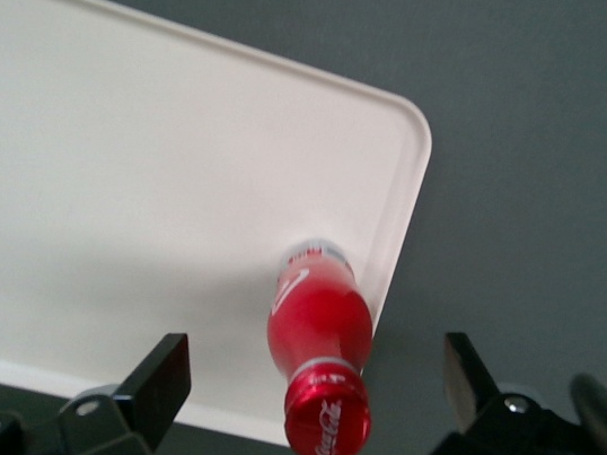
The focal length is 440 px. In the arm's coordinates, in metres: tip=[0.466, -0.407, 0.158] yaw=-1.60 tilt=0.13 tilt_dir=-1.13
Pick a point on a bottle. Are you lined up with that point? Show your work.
Bottle: at (319, 320)
Spot straight below the gripper: (305, 286)
Offset right in the image ≈ 0.005 m
Offset up in the image ≈ -0.009 m
Image right, in the arm's axes = (cos(yaw), sin(yaw)) = (cos(-1.60), sin(-1.60)) = (-0.029, -1.000)
Image up, in the arm's axes = (-sin(yaw), cos(yaw)) = (1.000, -0.029)
Move = offset right × image right + offset up × image up = 0.005 × (-0.029, -1.000) + (-0.009) × (1.000, -0.029) = (-0.009, -0.005) m
Goal = tip + move = (0.466, -0.407) + (-0.009, -0.005) = (0.457, -0.412) m
Length of the move = √((-0.009)² + (-0.005)²) = 0.010 m
Lined up (within 0.02 m)? 0.010 < 0.02, so yes
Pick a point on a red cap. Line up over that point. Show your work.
Red cap: at (327, 404)
Spot straight below the gripper: (305, 286)
Offset right in the image ≈ 0.005 m
Offset up in the image ≈ -0.021 m
Image right, in the arm's axes = (cos(yaw), sin(yaw)) = (cos(-1.60), sin(-1.60)) = (-0.029, -1.000)
Image up, in the arm's axes = (-sin(yaw), cos(yaw)) = (1.000, -0.029)
Move = offset right × image right + offset up × image up = 0.005 × (-0.029, -1.000) + (-0.021) × (1.000, -0.029) = (-0.021, -0.004) m
Goal = tip + move = (0.466, -0.407) + (-0.021, -0.004) = (0.445, -0.411) m
Length of the move = √((-0.021)² + (-0.004)²) = 0.021 m
Lined up before moving (within 0.02 m)? 0.021 ≥ 0.02, so no
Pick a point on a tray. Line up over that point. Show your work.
Tray: at (157, 156)
Spot straight below the gripper: (305, 286)
Offset right in the image ≈ -0.097 m
Offset up in the image ≈ 0.069 m
Image right, in the arm's axes = (cos(yaw), sin(yaw)) = (cos(-1.60), sin(-1.60)) = (-0.029, -1.000)
Image up, in the arm's axes = (-sin(yaw), cos(yaw)) = (1.000, -0.029)
Move = offset right × image right + offset up × image up = -0.097 × (-0.029, -1.000) + 0.069 × (1.000, -0.029) = (0.072, 0.095) m
Goal = tip + move = (0.466, -0.407) + (0.072, 0.095) = (0.538, -0.312) m
Length of the move = √(0.072² + 0.095²) = 0.119 m
Lined up before moving (within 0.02 m)? 0.119 ≥ 0.02, so no
